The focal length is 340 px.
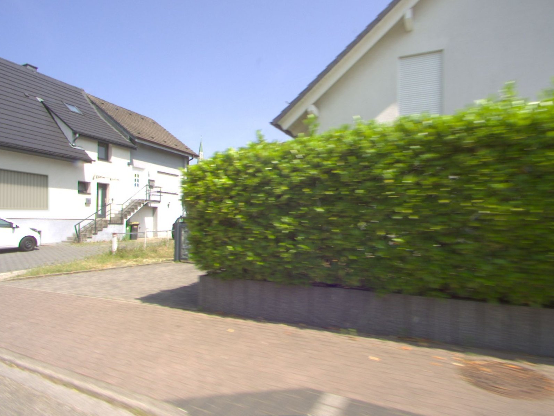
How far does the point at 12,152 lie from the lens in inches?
629

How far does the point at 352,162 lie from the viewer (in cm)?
412

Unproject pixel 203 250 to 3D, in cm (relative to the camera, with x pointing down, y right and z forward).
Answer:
(64, -114, 534)

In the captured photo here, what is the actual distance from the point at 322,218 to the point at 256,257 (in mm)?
1112

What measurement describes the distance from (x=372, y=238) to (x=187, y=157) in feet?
81.0

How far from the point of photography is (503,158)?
3.41m

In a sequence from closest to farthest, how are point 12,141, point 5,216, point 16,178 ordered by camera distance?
point 5,216 → point 12,141 → point 16,178

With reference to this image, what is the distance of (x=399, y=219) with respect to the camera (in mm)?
3918

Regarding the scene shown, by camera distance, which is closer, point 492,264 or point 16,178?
point 492,264

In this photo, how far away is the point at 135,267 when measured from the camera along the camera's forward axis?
34.1 feet

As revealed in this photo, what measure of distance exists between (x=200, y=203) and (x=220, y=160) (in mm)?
700

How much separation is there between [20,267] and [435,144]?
10.8 meters

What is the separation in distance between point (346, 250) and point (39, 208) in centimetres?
1779

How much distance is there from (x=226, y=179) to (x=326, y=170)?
153cm

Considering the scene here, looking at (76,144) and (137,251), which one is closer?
(137,251)

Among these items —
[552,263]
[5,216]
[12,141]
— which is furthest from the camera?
[12,141]

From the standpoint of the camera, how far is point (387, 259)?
402 cm

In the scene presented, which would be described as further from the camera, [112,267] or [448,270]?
[112,267]

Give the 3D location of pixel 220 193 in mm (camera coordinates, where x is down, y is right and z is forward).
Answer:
(-197, -834, 5034)

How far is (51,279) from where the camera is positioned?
8163 millimetres

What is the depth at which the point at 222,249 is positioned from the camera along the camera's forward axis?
5.10 metres

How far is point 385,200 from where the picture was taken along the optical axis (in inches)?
155

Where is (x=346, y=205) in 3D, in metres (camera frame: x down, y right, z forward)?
(-0.03, 0.86, 4.19)
